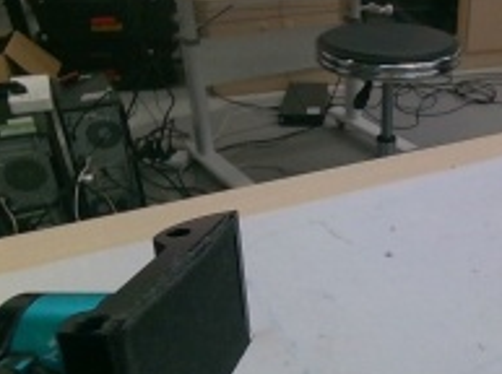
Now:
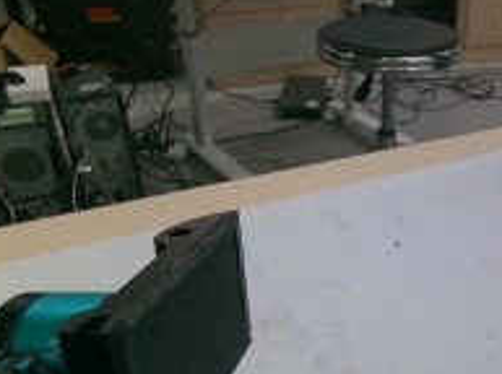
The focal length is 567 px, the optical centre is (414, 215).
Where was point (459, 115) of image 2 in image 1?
[460, 120]
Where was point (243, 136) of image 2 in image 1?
[244, 143]
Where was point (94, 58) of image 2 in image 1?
[97, 67]
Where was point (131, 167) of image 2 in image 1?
[133, 175]
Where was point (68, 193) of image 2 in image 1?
[70, 202]
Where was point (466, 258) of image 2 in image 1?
[458, 268]
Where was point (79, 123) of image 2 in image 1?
[81, 132]
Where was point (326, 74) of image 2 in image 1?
[328, 80]
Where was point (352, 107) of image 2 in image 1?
[353, 113]
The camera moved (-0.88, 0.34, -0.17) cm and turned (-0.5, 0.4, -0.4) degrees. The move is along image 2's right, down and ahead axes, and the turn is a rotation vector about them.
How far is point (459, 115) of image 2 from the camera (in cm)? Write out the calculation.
Match in image 1: (460, 120)
Lens distortion: small
Without the rotation = (460, 120) rotated by (0.5, -0.4, 0.4) degrees = (457, 115)
Disparity in x = 457 - 459 = -2 px, too small to triangulate
Depth by eye ~ 237.2 cm
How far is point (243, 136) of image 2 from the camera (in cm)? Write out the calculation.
Match in image 1: (244, 143)
Lens distortion: small
Without the rotation = (244, 143) rotated by (0.5, -0.4, 0.4) degrees = (240, 137)
Disparity in x = 240 - 243 = -3 px, too small to triangulate
Depth by eye ~ 211.6 cm
